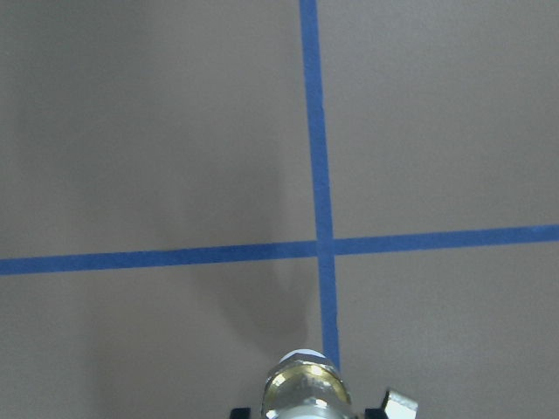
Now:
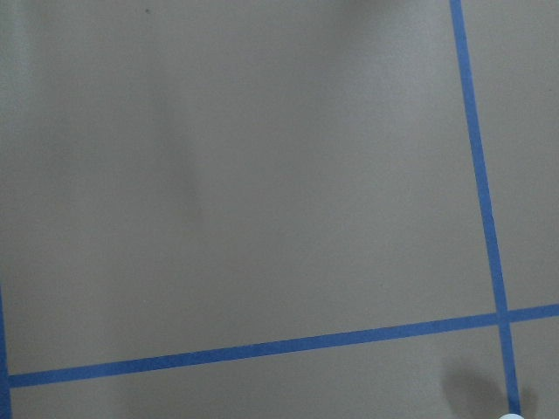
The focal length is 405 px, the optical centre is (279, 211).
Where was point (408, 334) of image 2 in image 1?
[191, 262]
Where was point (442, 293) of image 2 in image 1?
[241, 210]
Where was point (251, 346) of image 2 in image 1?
out of view
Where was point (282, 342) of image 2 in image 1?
[24, 261]
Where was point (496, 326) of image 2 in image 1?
[315, 258]
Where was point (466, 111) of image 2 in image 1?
out of view
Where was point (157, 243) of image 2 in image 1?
out of view
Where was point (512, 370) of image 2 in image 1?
[333, 319]
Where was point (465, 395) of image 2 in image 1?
[264, 347]
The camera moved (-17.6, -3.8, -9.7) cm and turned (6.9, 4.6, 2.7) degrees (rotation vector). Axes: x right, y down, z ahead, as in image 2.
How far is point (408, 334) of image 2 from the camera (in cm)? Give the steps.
In image 1: (191, 262)
Lens distortion: small
Without the rotation = (191, 262) rotated by (-6.9, -4.6, -2.7) degrees = (158, 319)
Disparity in x = 158 - 408 = -250 px
Pixels from centre = 158 - 279 = -121 px
Depth = (focal length * move right - pixels from centre * move ahead) / disparity = (405 * (-17.6) - (-121) * (-9.7)) / (-250) = (-7128 - 1173.7) / (-250) = -8301.7 / (-250) = 33.2 cm
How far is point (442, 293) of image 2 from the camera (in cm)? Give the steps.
In image 1: (241, 210)
Lens distortion: small
Without the rotation = (241, 210) rotated by (-6.9, -4.6, -2.7) degrees = (209, 262)
Disparity in x = 209 - 442 = -233 px
Pixels from centre = 209 - 279 = -70 px
Depth = (focal length * move right - pixels from centre * move ahead) / disparity = (405 * (-17.6) - (-70) * (-9.7)) / (-233) = (-7128 - 679) / (-233) = -7807 / (-233) = 33.5 cm
